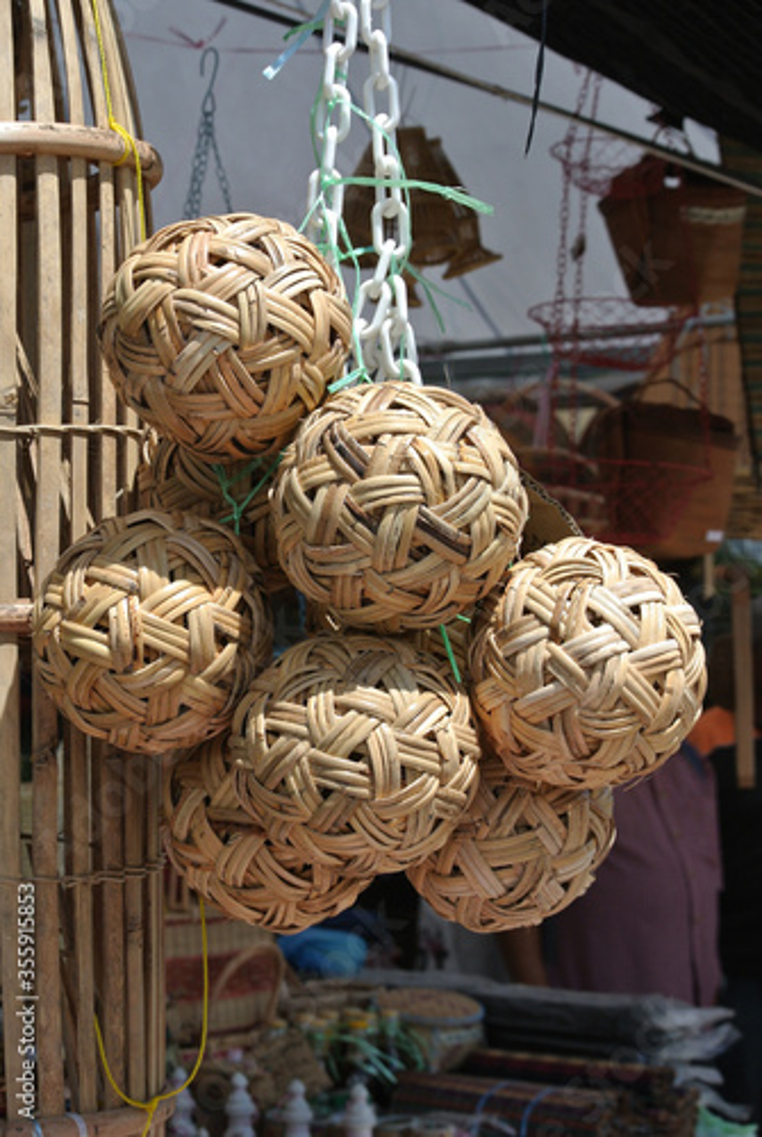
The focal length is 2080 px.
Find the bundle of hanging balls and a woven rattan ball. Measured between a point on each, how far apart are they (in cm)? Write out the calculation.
Bundle of hanging balls: at (396, 596), depth ≈ 107.1 cm
Woven rattan ball: at (226, 333), depth ≈ 108.5 cm
Offset across the image ≈ 16.3 cm
Depth offset = 108.5 − 107.1 = 1.4 cm
Straight-line distance = √(offset across the image² + depth offset²) = √(16.3² + 1.4²) = 16.4 cm
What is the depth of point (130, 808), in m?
1.260
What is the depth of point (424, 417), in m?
1.082
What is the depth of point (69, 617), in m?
1.096
